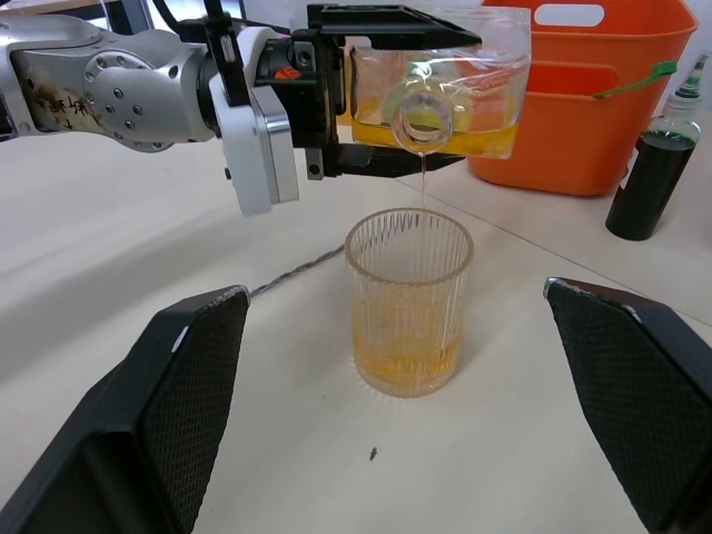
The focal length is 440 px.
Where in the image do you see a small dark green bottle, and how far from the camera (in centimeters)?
(651, 178), 33.2 centimeters

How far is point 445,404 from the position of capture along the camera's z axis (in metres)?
0.260

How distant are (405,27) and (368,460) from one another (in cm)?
21.9

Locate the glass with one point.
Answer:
(408, 300)

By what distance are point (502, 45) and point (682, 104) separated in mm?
187

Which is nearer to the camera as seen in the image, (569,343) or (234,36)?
(569,343)

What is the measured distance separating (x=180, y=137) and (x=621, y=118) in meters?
0.342

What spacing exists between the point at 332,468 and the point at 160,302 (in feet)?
0.623

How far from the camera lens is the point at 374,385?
10.61 inches

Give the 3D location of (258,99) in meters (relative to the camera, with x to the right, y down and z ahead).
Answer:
(-0.043, -0.071, 0.191)

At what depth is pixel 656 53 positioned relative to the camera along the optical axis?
32.5 cm

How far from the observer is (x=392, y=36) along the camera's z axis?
7.95 inches

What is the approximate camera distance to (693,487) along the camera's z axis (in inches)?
2.42

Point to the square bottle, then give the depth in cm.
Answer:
(439, 82), 21.1 cm

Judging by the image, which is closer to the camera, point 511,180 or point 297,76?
point 297,76

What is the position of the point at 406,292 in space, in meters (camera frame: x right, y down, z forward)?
(0.024, 0.014, 0.209)

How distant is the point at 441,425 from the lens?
24.9 centimetres

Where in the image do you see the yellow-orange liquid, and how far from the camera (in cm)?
(482, 144), 22.5 cm

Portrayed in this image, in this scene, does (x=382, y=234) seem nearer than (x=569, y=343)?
No

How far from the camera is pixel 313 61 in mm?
201

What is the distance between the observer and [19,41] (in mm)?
216
